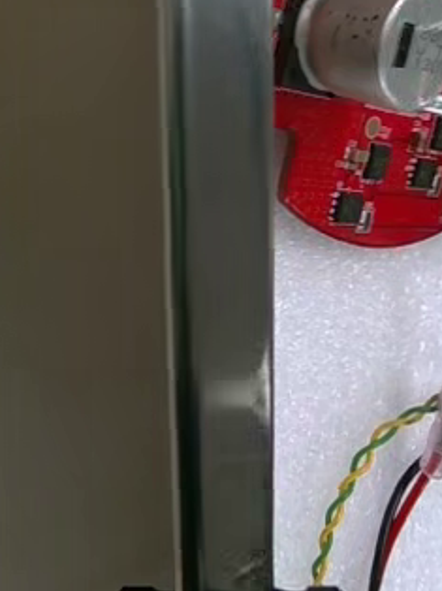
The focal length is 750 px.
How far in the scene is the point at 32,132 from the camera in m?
0.120

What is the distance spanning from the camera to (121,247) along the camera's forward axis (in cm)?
13.4

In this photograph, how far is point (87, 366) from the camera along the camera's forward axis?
137 millimetres

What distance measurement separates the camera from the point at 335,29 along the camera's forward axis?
0.141m

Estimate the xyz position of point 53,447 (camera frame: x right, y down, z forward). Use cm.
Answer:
(-3.0, 2.7, 13.7)

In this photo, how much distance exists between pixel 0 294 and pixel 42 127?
28 millimetres

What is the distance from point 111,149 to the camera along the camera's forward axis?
0.128m

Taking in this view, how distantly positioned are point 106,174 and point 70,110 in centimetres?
1.3

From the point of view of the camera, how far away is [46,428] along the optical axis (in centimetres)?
13.6

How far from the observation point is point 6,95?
11.6 centimetres

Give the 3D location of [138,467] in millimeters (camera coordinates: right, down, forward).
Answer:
(-16, 34, 150)

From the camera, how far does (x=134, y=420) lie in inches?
5.76

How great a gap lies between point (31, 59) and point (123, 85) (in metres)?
0.017

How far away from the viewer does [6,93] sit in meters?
0.115

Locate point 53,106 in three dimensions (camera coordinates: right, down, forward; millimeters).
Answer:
(-27, -31, 120)
